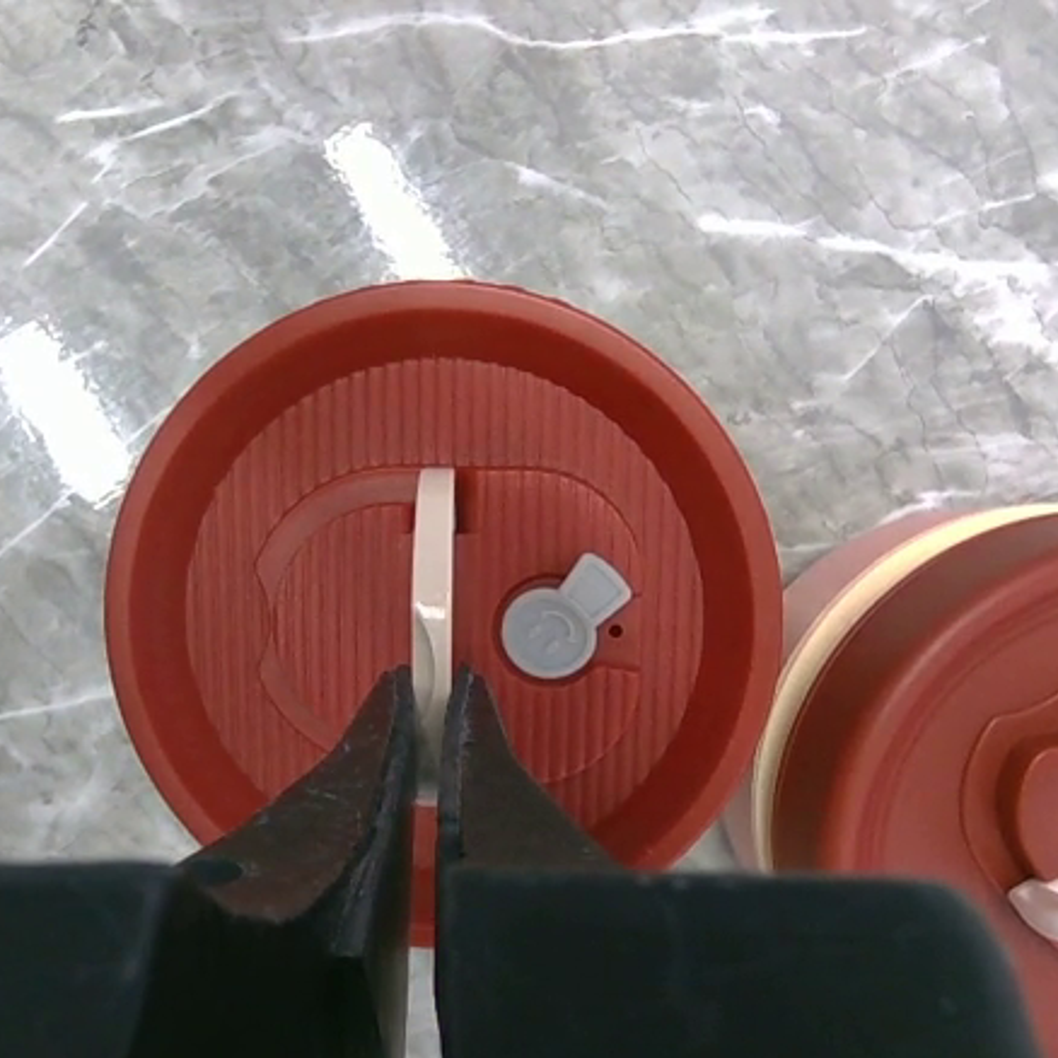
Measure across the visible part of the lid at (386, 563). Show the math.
True size: about 11.1 cm
Opposite edges: (111, 547), (779, 588)
Size in pixels = sqrt((779 - 111)^2 + (588 - 547)^2) = 669 px
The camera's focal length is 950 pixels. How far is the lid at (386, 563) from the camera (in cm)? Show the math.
Distance = focal length * true size / size in pixels = 950 * 11.1 / 669 = 15.8 cm
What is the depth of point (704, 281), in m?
0.222
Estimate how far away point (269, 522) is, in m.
0.166
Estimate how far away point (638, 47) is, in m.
0.217
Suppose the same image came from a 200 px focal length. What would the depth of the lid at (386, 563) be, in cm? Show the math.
Distance = focal length * true size / size in pixels = 200 * 11.1 / 669 = 3.3 cm
